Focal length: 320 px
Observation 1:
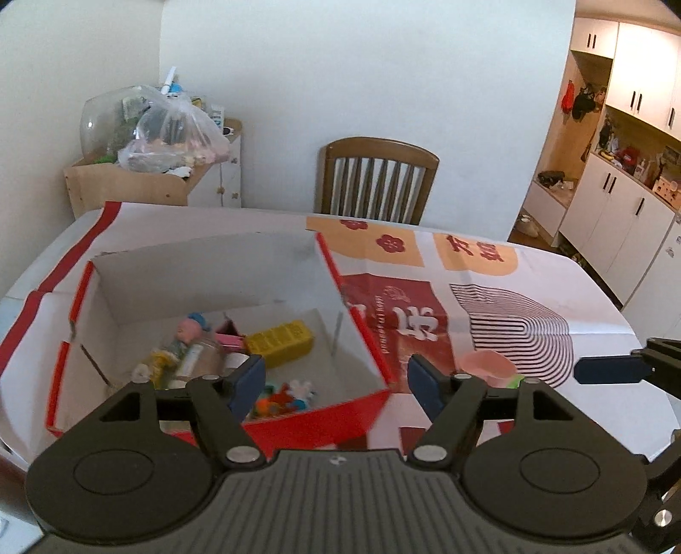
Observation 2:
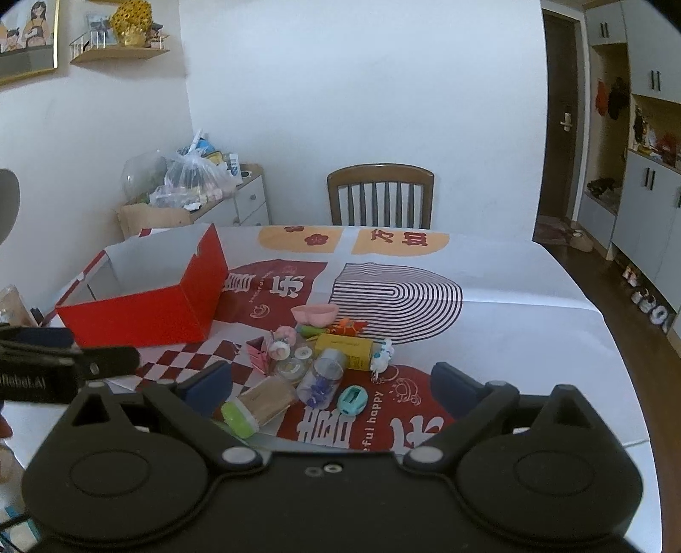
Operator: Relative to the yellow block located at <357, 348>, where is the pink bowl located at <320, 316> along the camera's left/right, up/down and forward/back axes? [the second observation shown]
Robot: Left 4.9 cm / up 3.6 cm / forward 5.2 cm
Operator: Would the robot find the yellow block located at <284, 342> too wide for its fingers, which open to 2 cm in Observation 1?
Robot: Yes
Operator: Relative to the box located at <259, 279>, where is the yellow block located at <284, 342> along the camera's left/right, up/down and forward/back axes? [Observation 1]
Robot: Right 4.0 cm / down 6.8 cm / back 4.9 cm
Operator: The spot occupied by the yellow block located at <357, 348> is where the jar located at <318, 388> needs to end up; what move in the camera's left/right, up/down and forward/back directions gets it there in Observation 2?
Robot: Right 4.8 cm / up 4.2 cm / forward 3.3 cm
